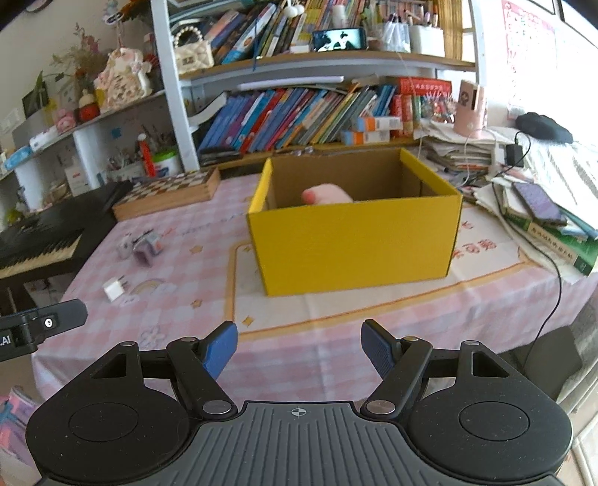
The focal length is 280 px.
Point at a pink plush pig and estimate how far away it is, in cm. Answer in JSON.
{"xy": [327, 195], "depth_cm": 40.6}
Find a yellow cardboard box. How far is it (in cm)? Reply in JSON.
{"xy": [355, 243], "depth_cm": 30.4}
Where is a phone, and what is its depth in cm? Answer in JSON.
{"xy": [538, 203], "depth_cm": 36.9}
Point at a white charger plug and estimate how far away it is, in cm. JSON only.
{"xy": [114, 288], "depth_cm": 37.1}
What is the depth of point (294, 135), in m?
0.805
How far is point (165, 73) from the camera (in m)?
0.565
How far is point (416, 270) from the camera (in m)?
0.329
